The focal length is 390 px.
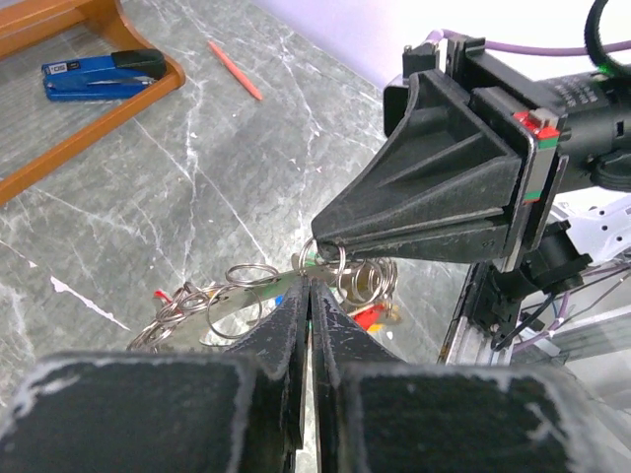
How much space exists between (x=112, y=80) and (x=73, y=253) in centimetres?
24.7

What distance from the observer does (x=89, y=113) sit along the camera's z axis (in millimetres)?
508

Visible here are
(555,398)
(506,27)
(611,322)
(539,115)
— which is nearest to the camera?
(555,398)

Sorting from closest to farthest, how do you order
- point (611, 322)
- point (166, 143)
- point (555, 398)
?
point (555, 398) → point (166, 143) → point (611, 322)

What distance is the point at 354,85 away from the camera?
72.0 cm

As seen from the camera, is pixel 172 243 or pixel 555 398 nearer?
pixel 555 398

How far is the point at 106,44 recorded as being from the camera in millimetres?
570

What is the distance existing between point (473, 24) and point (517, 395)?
0.741 meters

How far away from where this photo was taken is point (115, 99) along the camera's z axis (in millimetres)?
531

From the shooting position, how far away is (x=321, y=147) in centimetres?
61.9

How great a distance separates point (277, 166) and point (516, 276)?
14.93 inches

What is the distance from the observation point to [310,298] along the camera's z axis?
0.418ft

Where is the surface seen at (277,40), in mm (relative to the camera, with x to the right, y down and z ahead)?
(-68, -366, 708)

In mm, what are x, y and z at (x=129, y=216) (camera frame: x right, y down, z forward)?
(-224, -28, 464)

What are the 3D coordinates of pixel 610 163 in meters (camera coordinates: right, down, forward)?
(0.130, -0.033, 0.167)

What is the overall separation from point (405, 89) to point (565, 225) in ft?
1.157

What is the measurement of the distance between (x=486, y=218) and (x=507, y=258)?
2.8 centimetres

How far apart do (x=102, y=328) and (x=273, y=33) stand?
587 millimetres

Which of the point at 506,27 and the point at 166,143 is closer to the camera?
the point at 166,143

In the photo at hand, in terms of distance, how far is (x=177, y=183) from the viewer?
505 mm

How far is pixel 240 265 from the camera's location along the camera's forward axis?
0.461m

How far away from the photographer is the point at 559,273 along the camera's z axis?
19.14 inches
